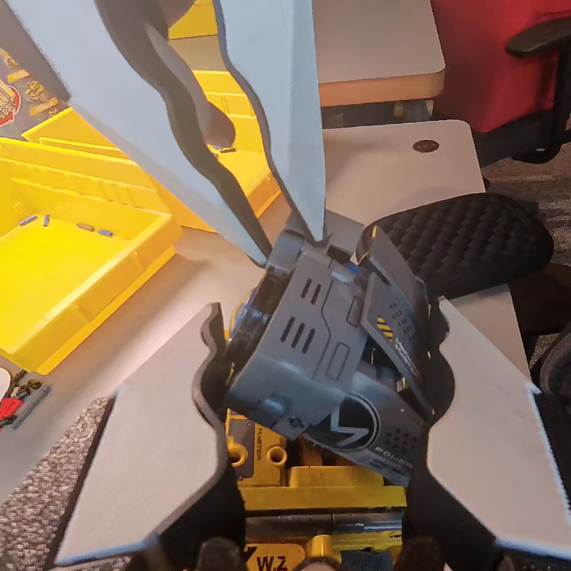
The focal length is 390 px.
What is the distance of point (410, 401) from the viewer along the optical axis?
101 mm

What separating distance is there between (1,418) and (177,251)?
0.768 feet

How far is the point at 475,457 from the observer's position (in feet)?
0.220

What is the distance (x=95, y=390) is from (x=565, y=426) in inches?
14.46

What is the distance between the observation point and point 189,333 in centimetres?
11.5

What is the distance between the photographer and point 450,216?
1.315 ft

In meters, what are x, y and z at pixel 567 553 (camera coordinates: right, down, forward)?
(0.044, 0.042, 0.049)

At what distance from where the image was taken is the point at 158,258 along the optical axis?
18.00 inches

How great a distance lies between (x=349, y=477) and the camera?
0.122 m

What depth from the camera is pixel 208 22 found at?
89.6cm

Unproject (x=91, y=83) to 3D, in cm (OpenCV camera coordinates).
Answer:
(-4.7, -4.8, 11.1)

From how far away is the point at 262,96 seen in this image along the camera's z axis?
4.16 inches

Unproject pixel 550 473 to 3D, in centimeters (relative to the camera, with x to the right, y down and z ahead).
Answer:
(5.0, 3.5, 6.2)

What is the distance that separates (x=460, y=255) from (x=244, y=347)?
0.308 meters

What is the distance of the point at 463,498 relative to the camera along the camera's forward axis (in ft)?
0.193
